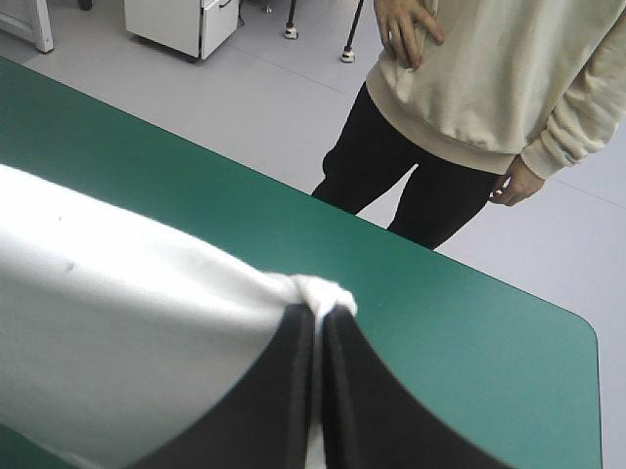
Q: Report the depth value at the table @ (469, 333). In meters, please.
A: 0.66
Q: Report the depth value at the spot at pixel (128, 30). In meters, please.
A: 2.50
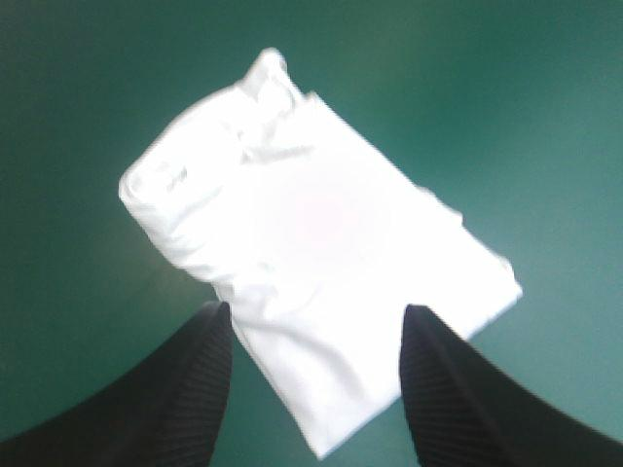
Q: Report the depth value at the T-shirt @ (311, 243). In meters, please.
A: 0.36
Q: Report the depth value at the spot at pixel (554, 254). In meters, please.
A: 0.32
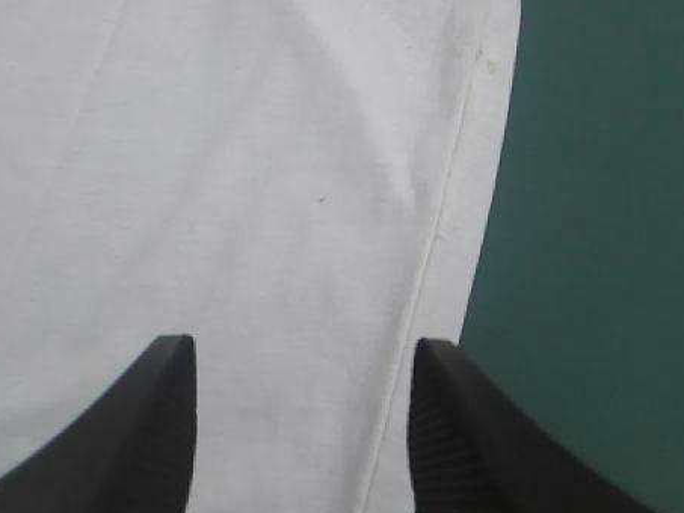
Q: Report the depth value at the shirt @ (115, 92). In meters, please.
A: 0.31
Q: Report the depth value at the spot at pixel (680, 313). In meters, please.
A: 0.29
